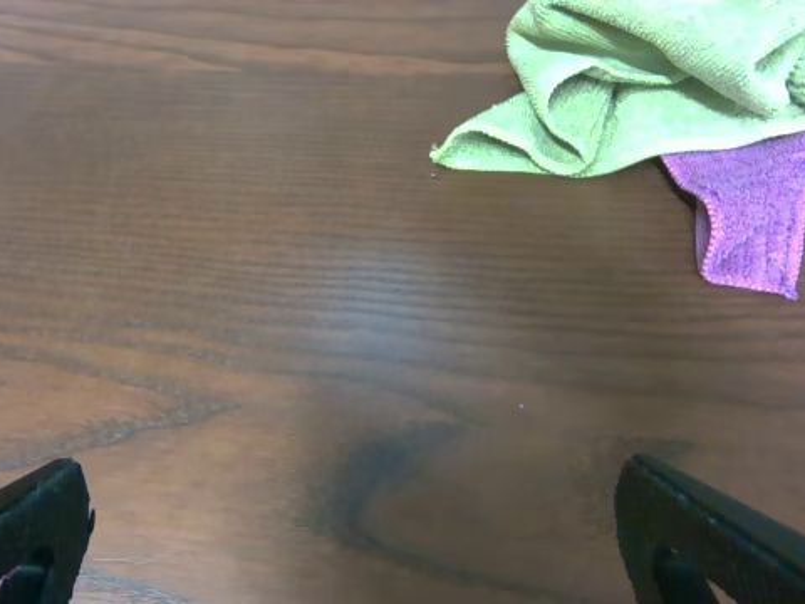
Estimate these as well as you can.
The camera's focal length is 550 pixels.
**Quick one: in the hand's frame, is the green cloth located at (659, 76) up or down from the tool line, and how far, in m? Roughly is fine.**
0.06 up

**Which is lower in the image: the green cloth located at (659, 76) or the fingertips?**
the fingertips

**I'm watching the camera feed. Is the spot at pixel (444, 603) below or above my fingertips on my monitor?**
below

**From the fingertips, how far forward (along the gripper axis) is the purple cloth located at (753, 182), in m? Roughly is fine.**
0.14

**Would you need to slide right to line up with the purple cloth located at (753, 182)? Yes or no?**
yes

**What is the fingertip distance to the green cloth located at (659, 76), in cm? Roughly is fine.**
23

